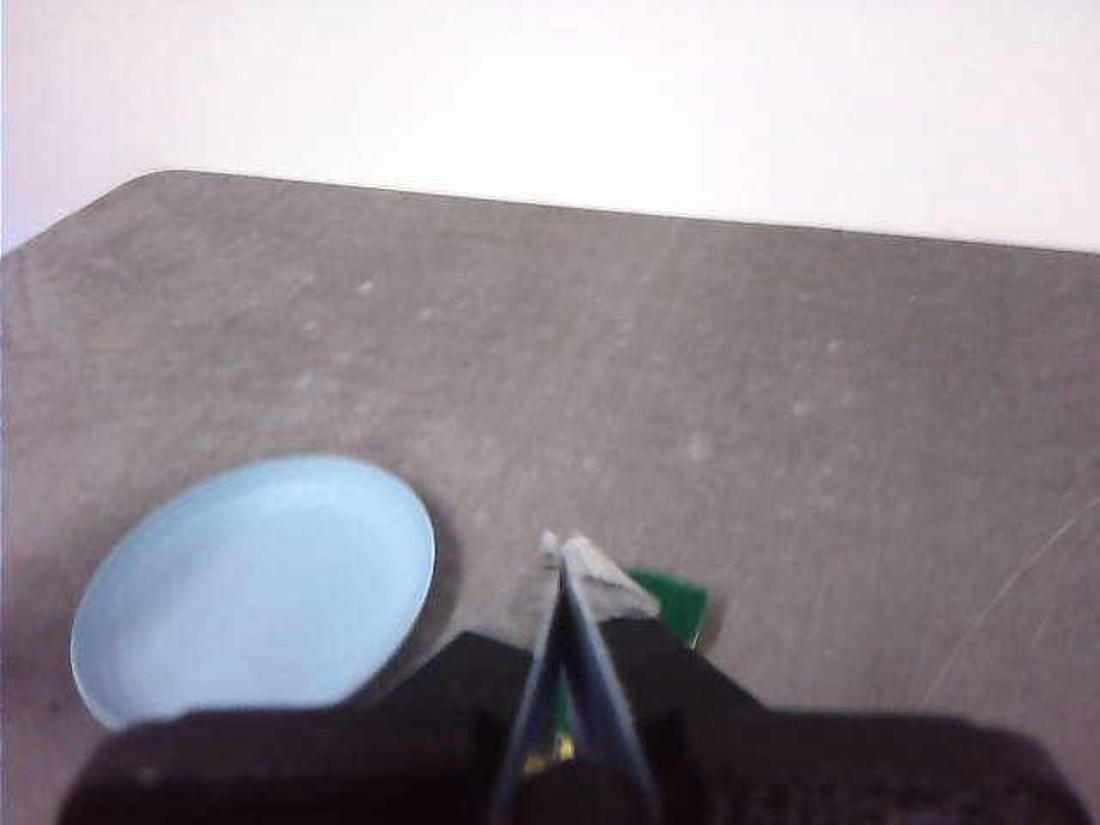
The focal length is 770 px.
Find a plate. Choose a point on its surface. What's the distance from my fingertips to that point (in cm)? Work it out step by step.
Where the fingertips would meet: pixel (563, 559), depth ≈ 13.4 cm
Plate: pixel (268, 588), depth ≈ 46.4 cm
Ahead = object depth − fingertip depth = 46.4 − 13.4 = 33.0 cm
Right of the fingertips ≈ -17.6 cm
Down from the fingertips ≈ 8.1 cm
Straight-line distance = √(ahead² + right² + down²) = √(33.0² + (-17.6)² + 8.1²) = 38.3 cm
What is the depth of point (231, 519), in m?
0.504
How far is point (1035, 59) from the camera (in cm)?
62.4
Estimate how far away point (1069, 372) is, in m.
0.567
